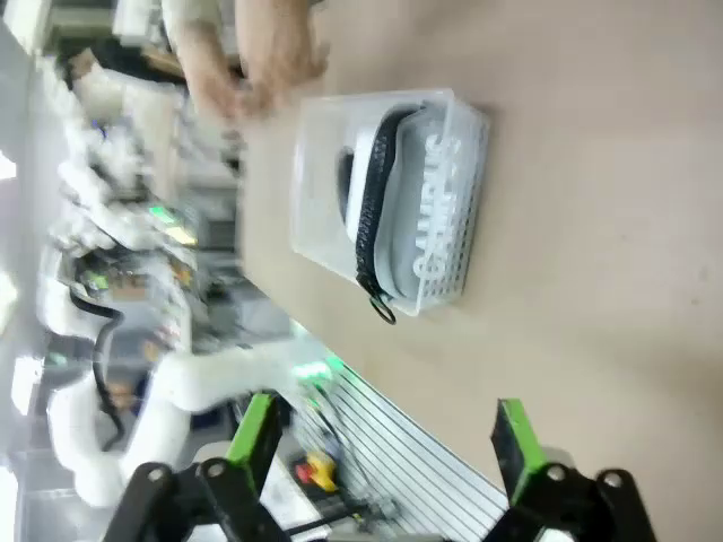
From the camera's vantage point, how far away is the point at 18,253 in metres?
3.420

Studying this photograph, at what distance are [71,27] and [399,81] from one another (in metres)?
5.960

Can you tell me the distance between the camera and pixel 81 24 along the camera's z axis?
12.362 ft

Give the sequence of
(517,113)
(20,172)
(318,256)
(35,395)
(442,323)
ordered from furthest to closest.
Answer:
1. (20,172)
2. (35,395)
3. (318,256)
4. (442,323)
5. (517,113)

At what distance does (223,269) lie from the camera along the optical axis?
2004 millimetres

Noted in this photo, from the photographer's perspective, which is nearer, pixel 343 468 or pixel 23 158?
pixel 343 468

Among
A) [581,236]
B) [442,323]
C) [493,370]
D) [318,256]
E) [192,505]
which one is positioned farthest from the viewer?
[318,256]

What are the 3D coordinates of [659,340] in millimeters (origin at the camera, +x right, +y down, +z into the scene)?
(233, 48, 259)

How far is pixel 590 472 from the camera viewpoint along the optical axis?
12.00 inches

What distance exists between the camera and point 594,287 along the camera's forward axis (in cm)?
30.8

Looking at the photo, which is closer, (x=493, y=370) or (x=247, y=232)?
(x=493, y=370)

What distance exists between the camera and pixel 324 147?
583 mm

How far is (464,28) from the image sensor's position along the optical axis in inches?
15.48

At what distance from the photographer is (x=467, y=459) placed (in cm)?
43.8

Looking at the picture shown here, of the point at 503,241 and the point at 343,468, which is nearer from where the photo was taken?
the point at 503,241

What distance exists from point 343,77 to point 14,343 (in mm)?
4332

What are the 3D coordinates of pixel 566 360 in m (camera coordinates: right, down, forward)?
(0.185, 0.073, 0.333)

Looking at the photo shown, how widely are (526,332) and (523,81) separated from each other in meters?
0.245

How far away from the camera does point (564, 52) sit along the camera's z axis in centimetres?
30.2

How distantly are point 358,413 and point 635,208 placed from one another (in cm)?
75.3

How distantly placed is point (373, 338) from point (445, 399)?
15.6 centimetres

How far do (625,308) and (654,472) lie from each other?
0.474 ft

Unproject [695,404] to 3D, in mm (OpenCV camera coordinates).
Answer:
(256, 96, 229)
